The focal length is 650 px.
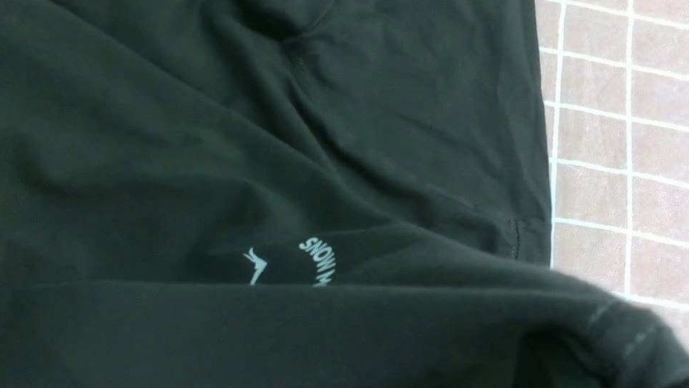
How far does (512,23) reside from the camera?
1.522ft

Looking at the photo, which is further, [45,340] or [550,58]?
[550,58]

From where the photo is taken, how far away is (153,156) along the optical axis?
41.0 centimetres

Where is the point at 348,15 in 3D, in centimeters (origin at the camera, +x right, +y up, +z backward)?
(0.3, 12.3, -45.7)

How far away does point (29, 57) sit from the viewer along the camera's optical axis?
428 millimetres

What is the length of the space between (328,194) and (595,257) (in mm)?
172

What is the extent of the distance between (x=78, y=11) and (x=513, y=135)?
30.3cm

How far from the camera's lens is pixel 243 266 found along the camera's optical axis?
37.8 cm

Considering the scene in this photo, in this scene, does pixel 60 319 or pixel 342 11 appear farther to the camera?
pixel 342 11

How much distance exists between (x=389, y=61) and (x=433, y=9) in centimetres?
5.3

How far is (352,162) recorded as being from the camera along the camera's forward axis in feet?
1.386

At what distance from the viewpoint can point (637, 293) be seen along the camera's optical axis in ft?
1.339

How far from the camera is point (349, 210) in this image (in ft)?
1.313

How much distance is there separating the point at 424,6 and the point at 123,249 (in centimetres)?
26.1

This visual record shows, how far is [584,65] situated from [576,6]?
1.91 inches

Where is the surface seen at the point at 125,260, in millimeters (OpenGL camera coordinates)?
(-131, -40, -389)

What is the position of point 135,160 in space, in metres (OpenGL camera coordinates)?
(-0.131, 0.021, -0.408)

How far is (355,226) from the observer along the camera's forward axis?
39.5cm

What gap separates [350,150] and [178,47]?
138mm

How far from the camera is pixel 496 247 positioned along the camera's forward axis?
40.2cm
